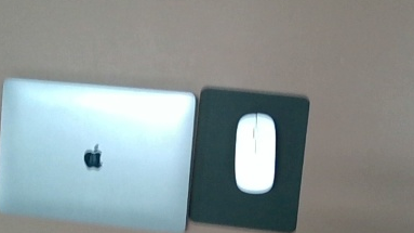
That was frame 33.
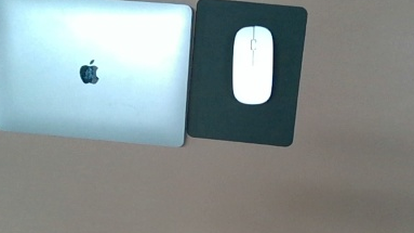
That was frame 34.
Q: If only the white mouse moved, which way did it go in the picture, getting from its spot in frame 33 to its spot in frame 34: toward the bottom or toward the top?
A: Toward the top.
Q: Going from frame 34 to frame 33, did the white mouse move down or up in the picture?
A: Down.
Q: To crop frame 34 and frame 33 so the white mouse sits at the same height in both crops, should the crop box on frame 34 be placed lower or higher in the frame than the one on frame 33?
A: Higher.
